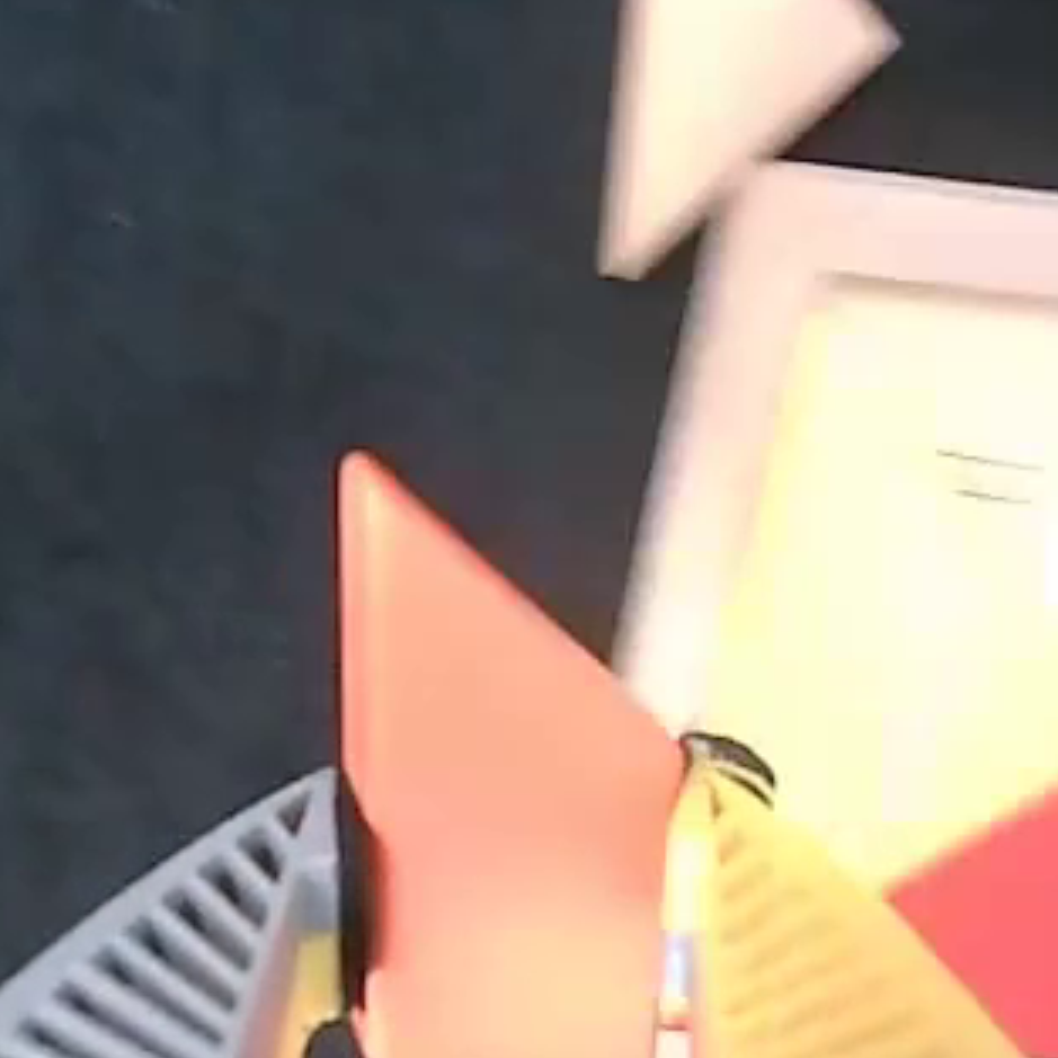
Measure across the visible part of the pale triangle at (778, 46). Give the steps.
Physical size ≈ 2.7 cm
Edge pixels: (621, 32), (884, 57)
Apparent size = √((884 - 621)² + (57 - 32)²) = 264 px
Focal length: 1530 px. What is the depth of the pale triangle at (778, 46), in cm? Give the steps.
Depth = focal length · physical size / apparent size = 1530 · 2.7 / 264 = 15.6 cm
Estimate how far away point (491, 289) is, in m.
0.163
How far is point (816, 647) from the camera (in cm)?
18.2
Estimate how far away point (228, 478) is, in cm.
17.2
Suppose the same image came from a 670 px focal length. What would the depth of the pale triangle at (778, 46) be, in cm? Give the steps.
Depth = focal length · physical size / apparent size = 670 · 2.7 / 264 = 6.9 cm
